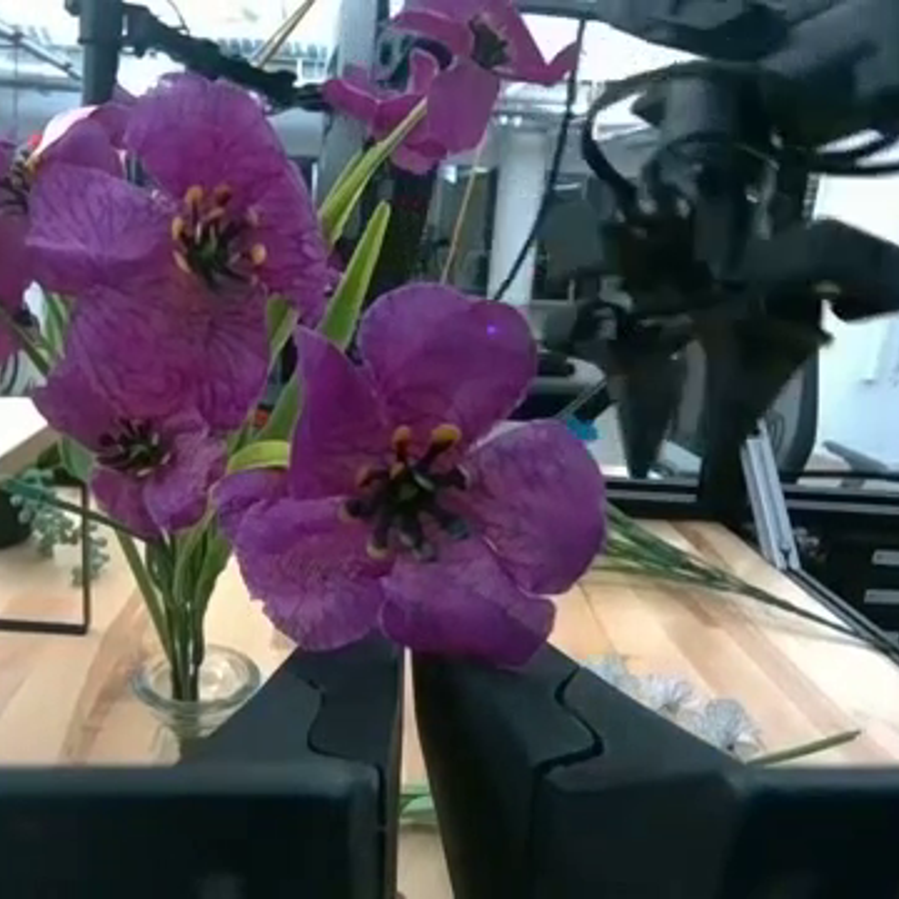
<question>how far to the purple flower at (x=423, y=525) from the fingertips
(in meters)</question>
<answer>Looks like 0.025 meters.</answer>
